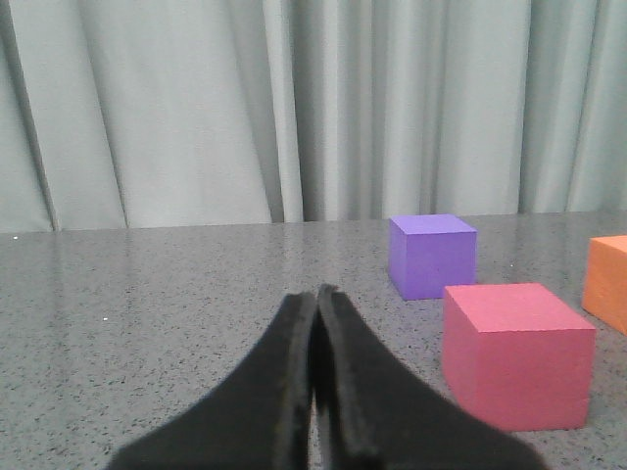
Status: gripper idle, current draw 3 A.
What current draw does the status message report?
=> 3 A
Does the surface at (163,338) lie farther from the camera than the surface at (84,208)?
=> no
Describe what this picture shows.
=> A few plain colored blocks sit on the right side of a speckled gray surface, with pale curtains behind and a dark gripper in front.
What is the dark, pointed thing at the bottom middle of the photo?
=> It looks like the robot's gripper, seen out of focus.
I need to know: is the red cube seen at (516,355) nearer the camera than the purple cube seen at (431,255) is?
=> yes
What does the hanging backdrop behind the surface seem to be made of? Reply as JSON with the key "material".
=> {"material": "fabric"}
